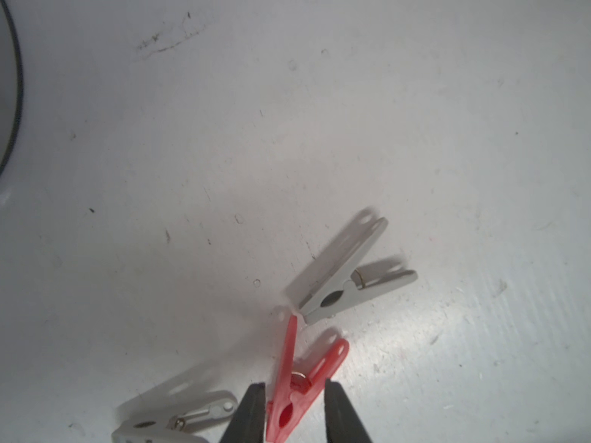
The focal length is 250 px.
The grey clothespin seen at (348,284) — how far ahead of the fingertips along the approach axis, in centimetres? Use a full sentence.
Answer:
Only counting the approach direction, the grey clothespin seen at (348,284) is forward of the fingertip plane by 4.4 cm.
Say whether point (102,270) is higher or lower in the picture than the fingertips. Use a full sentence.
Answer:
In the picture, point (102,270) appears higher than the fingertips.
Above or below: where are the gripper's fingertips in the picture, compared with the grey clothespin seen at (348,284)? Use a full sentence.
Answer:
In the picture, the gripper's fingertips are below the grey clothespin seen at (348,284).
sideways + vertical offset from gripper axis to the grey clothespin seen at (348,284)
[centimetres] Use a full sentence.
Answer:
Depth aside, aligning with the grey clothespin seen at (348,284) needs a move of 3.7 cm to the right and 1.0 cm up.
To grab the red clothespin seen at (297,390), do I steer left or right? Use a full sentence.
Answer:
Relative to the gripper, the red clothespin seen at (297,390) is on the right.
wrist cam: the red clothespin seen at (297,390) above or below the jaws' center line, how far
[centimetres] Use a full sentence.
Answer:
In the tool frame, the up-or-down offset from the tool line to the red clothespin seen at (297,390) is 3.0 cm down.
